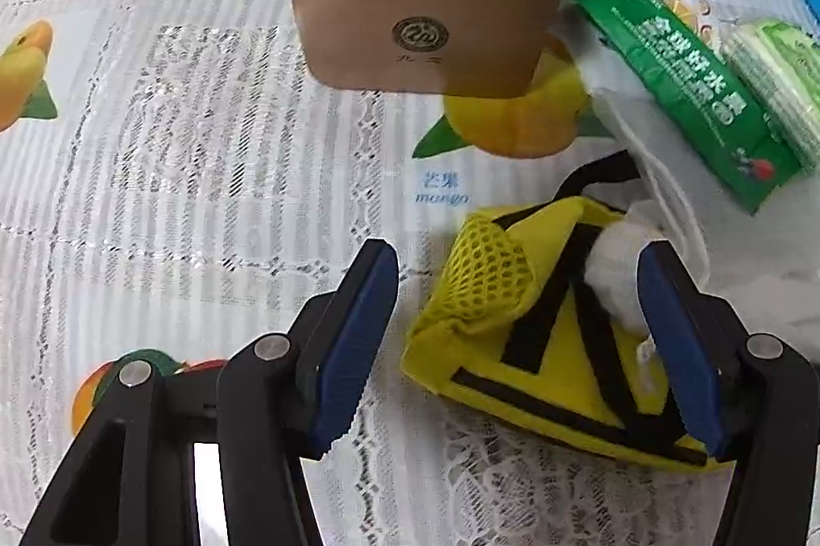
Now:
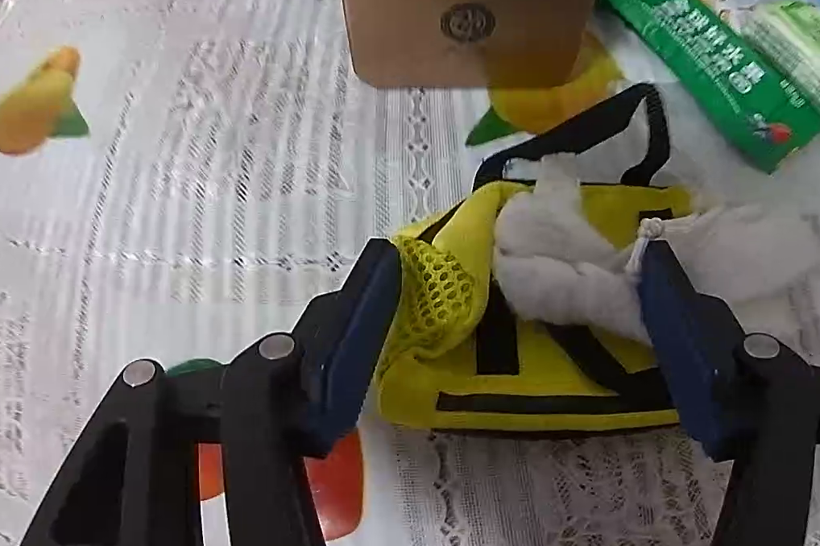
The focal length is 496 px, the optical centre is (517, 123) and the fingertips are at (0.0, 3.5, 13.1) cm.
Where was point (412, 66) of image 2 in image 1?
[366, 71]
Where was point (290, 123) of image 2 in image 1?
[244, 120]
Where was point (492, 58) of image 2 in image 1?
[446, 68]
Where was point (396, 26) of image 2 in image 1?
[346, 33]
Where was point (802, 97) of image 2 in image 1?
[780, 131]
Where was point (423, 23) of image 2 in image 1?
[374, 33]
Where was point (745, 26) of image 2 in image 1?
[724, 43]
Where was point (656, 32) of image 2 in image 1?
[639, 53]
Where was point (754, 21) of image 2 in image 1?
[734, 40]
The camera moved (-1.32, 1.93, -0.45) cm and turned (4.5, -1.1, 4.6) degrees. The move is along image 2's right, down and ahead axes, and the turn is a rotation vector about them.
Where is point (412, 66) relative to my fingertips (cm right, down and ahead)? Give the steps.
Same point in image 1: (366, 71)
Lens distortion: small
With the camera's turn undone = (366, 71) rotated by (-4.5, 1.1, -4.6) degrees = (375, 122)
Disparity in y = 122 - 66 = 56 px
Pixels from centre = 122 - 123 = -1 px
Depth = (focal length * move down - pixels from centre * move ahead) / disparity = (496 * 1.93 - (-1) * (-0.45)) / 56 = (957.28 - 0.45) / 56 = 956.83 / 56 = 17.1 cm
Right of the camera = (x - centre x) * depth / focal length = (412 - 517) * 17.1 / 496 = -3.6 cm
Down from the camera = (y - centre y) * depth / focal length = (66 - 123) * 17.1 / 496 = -2.0 cm
Offset = (right, down, depth) - fingertips = (-3.6, -2.0, 17.1) - (0.0, 3.5, 13.1) = (-3.6, -5.5, 4.0) cm
Between the fingers? no
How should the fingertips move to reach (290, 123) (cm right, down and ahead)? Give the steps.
Same point in image 1: (244, 120)
Lens distortion: large, but it has little effect on this depth
With the camera's turn undone = (244, 120) rotated by (-4.5, 1.1, -4.6) degrees = (257, 180)
Disparity in y = 180 - 123 = 57 px
Pixels from centre = 180 - 123 = 57 px
Depth = (focal length * move down - pixels from centre * move ahead) / disparity = (496 * 1.93 - 57 * (-0.45)) / 57 = (957.28 - (-25.65)) / 57 = 982.93 / 57 = 17.2 cm
Right of the camera: about -8.5 cm
Down from the camera: about 0.0 cm
Offset = (right, down, depth) - fingertips = (-8.5, 0.0, 17.2) - (0.0, 3.5, 13.1) = (-8.5, -3.5, 4.1) cm
Between the fingers? no
